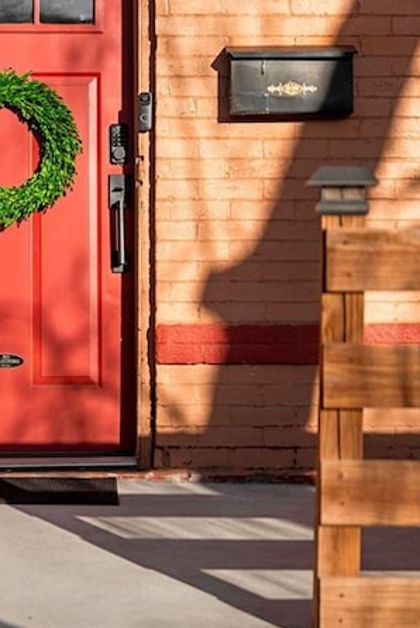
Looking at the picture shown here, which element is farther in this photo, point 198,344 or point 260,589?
point 198,344

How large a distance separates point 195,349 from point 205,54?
1307mm

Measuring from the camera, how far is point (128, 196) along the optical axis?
22.0 feet

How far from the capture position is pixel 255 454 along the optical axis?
261 inches

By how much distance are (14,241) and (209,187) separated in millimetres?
932

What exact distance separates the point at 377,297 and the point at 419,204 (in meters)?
0.45

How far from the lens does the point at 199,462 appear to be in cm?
662

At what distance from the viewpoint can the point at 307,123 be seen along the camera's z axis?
6.54 m

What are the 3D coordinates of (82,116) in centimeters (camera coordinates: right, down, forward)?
(-58, -90, 671)

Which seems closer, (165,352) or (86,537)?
(86,537)

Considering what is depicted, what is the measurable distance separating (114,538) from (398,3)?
2.70 metres

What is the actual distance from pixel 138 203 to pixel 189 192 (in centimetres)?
25

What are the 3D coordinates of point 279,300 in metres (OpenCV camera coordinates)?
(0.31, -0.06, 6.57)

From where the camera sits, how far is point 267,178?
21.4 ft

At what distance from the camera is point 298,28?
6.51 m

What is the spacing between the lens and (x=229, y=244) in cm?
654

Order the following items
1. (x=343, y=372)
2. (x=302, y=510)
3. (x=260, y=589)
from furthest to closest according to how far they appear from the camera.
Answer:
(x=302, y=510)
(x=260, y=589)
(x=343, y=372)

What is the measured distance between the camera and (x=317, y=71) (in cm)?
647

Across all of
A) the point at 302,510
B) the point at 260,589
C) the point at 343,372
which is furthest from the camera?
the point at 302,510

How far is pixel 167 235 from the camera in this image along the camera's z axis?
6.53 meters

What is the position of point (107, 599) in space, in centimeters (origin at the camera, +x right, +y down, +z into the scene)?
(-32, 89, 472)

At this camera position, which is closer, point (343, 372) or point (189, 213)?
point (343, 372)

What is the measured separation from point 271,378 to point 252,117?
3.77ft
